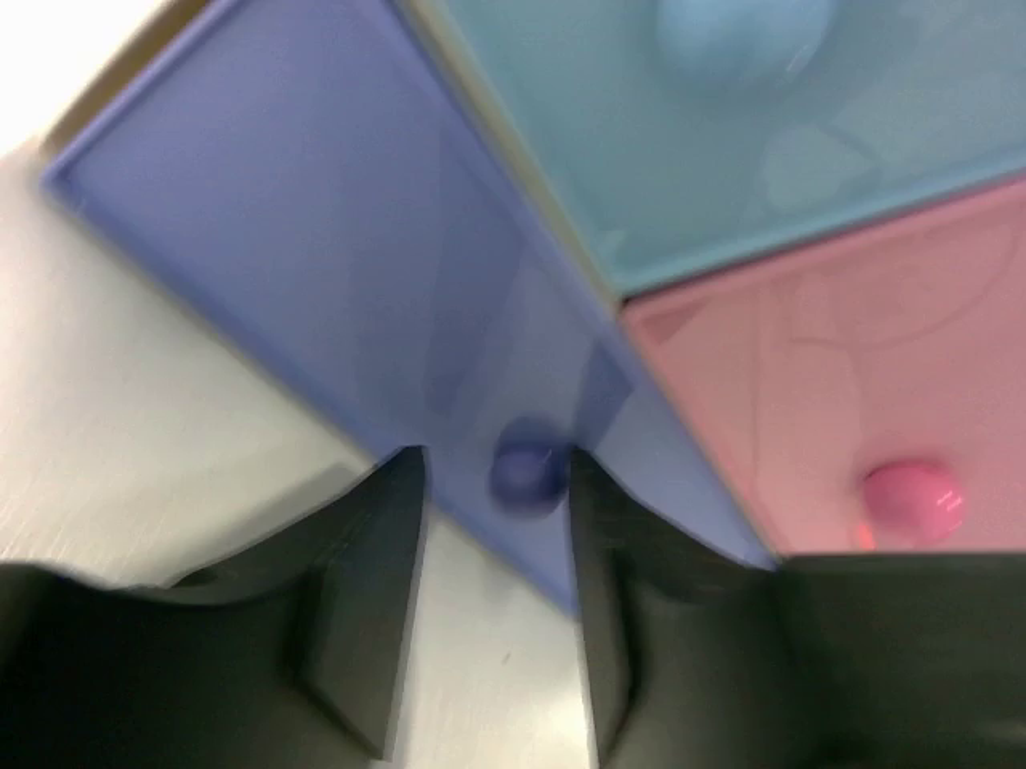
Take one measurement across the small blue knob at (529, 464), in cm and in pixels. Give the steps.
Actual size ≈ 2.4 cm
Opposite edges: (525, 516), (534, 419)
Size in the image = √((534 − 525)² + (516 − 419)²) = 97 px
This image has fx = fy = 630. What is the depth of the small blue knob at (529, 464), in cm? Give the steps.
Distance from the camera = focal length × actual size / size in the image = 630 × 2.4 / 97 = 15.6 cm
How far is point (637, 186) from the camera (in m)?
0.12
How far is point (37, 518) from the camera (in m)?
0.10
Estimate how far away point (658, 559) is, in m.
0.08
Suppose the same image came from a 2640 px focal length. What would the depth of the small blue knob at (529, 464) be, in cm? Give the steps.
Distance from the camera = focal length × actual size / size in the image = 2640 × 2.4 / 97 = 65.3 cm
